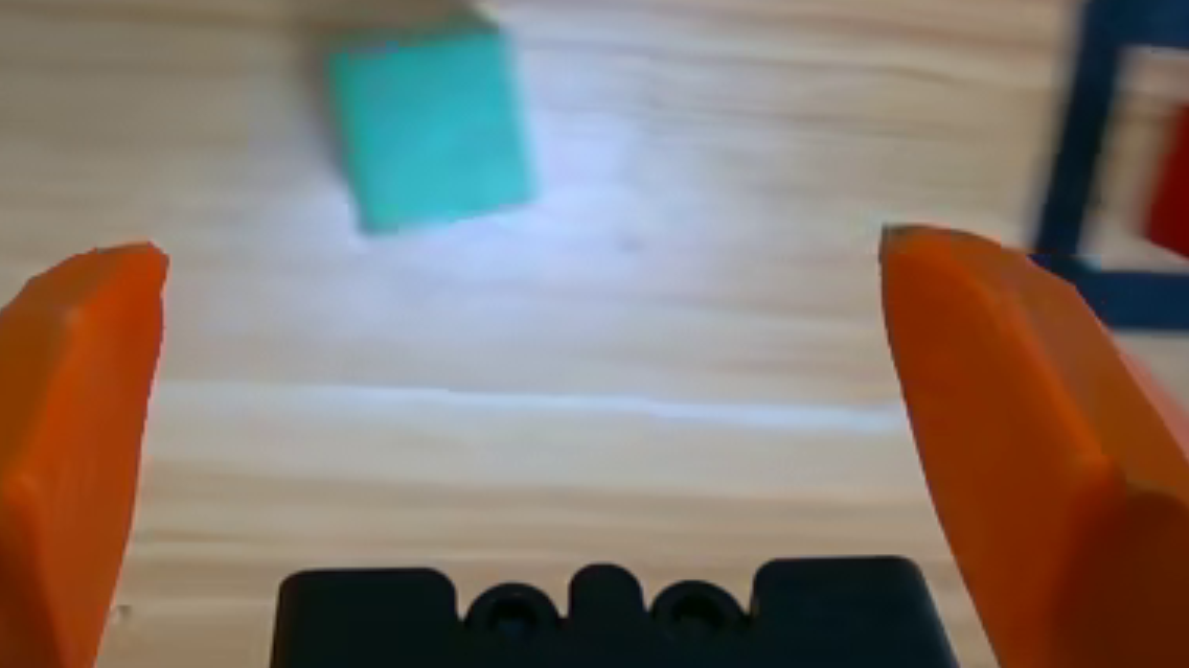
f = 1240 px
> For a two-finger grasp, how wide is the green cube?
42 millimeters
> Compute the depth of the rectangle in camera coordinates.
337 millimeters
> How far does the green cube lie from the point of view of this shot?
272 millimeters
